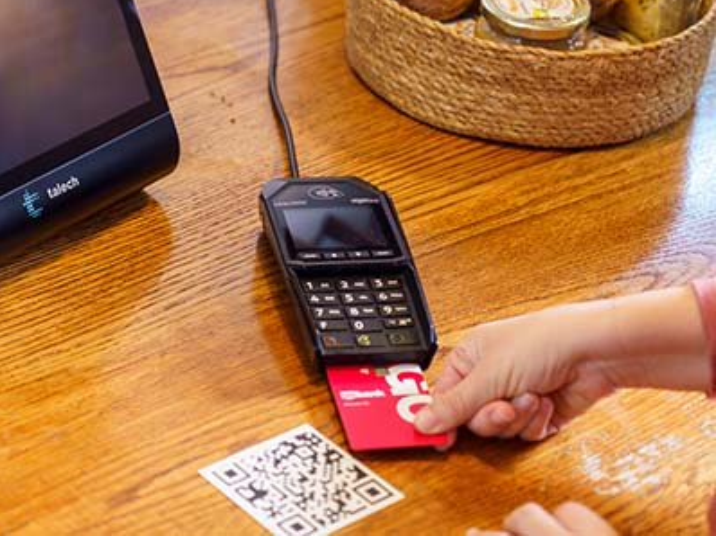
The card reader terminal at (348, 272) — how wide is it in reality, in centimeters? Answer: 8 centimeters
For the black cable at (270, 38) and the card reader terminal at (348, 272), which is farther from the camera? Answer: The black cable
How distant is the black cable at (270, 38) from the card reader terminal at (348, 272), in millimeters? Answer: 339 millimeters
